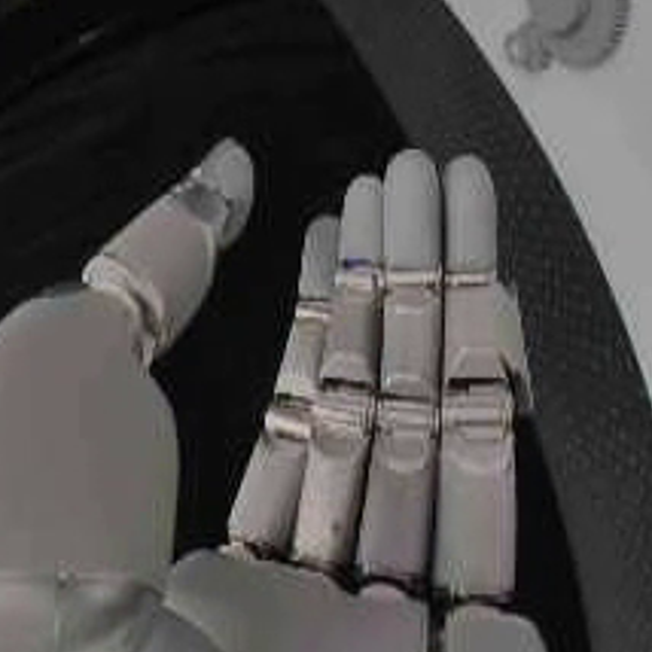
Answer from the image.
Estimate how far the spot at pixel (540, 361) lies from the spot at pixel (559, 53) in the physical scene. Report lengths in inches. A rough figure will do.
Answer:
Around 7 in.
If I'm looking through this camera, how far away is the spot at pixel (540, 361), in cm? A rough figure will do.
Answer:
The spot at pixel (540, 361) sits about 29 cm away.
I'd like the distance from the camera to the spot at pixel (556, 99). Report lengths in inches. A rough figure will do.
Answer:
8 in or so.
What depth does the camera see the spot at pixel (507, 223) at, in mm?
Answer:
I'd estimate 288 mm.
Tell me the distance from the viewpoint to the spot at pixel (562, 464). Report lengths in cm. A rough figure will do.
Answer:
Roughly 28 cm from the viewpoint.
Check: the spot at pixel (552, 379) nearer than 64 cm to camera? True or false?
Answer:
True.
